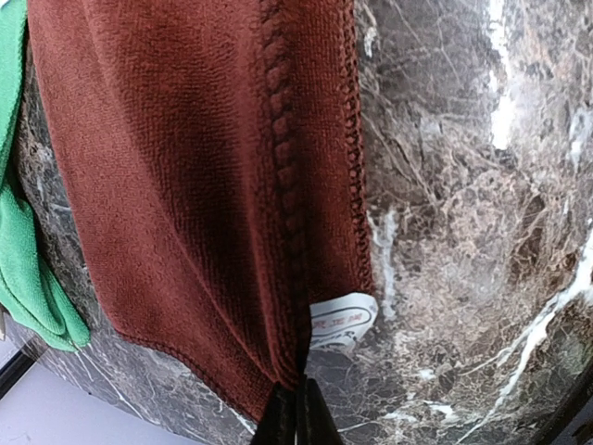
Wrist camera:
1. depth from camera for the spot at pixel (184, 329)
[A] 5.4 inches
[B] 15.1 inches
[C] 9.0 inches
A
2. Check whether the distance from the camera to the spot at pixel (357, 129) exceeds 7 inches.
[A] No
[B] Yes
A
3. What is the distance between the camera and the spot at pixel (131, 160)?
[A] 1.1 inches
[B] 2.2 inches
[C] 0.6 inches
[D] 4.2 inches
D
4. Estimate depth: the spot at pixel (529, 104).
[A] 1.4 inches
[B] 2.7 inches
B
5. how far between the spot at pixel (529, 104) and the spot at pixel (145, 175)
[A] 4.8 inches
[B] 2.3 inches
A
